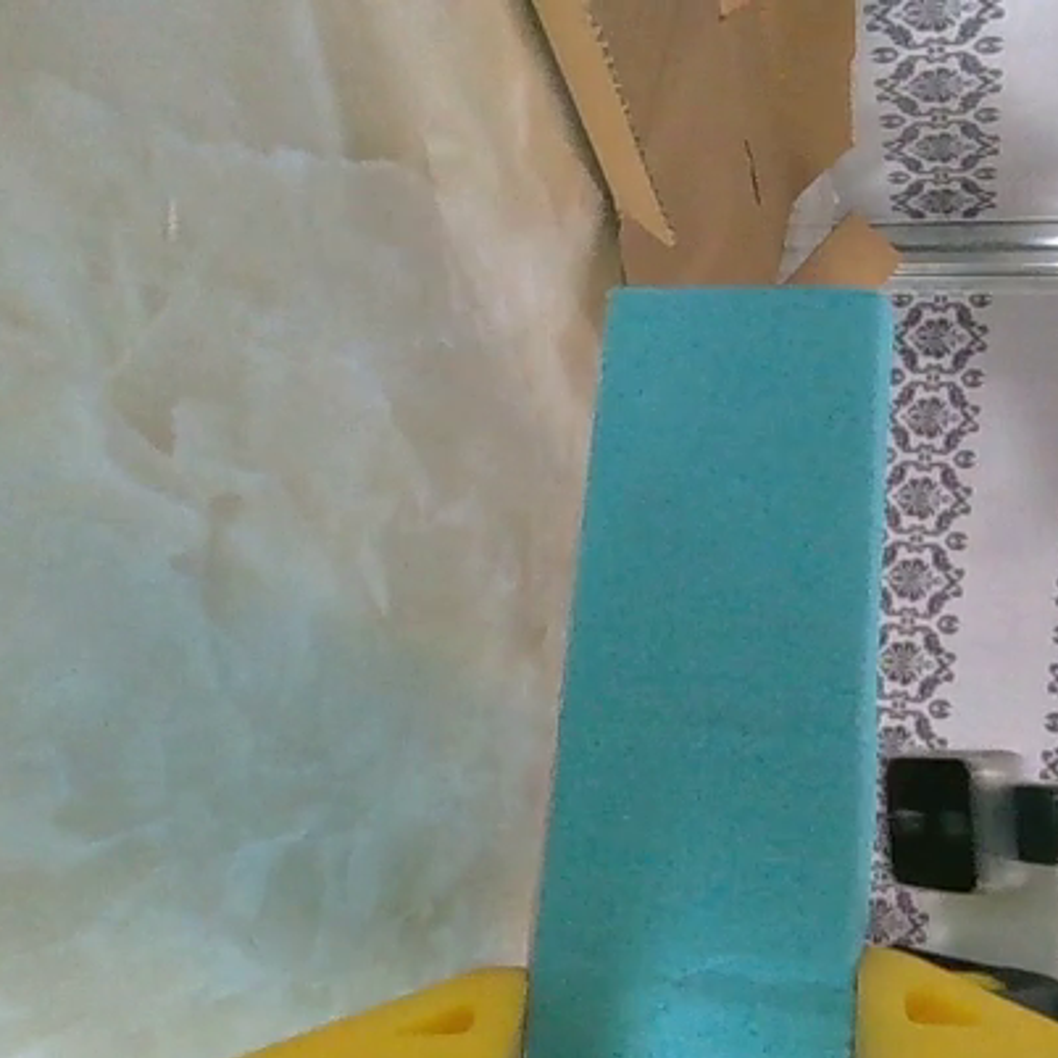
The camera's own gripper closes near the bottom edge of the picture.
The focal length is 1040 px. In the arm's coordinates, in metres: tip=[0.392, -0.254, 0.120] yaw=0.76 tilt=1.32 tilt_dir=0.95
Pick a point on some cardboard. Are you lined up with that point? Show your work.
Cardboard: pixel (714, 103)
Spot straight below the gripper: left of the image
Error right in the image: about 0.355 m
Error up in the image: about 0.153 m
Image right, in the arm's axes = (cos(yaw), sin(yaw)) = (cos(0.76), sin(0.76)) = (0.725, 0.689)
Image up, in the arm's axes = (-sin(yaw), cos(yaw)) = (-0.689, 0.725)
Move = error right * image right + error up * image up = 0.355 * (0.725, 0.689) + 0.153 * (-0.689, 0.725) = (0.152, 0.356) m
Target = tip + move = (0.392, -0.254) + (0.152, 0.356) = (0.544, 0.102) m
Length of the move = sqrt(0.152^2 + 0.356^2) = 0.387 m
Lined up (within 0.02 m)? 0.387 >= 0.02, so no
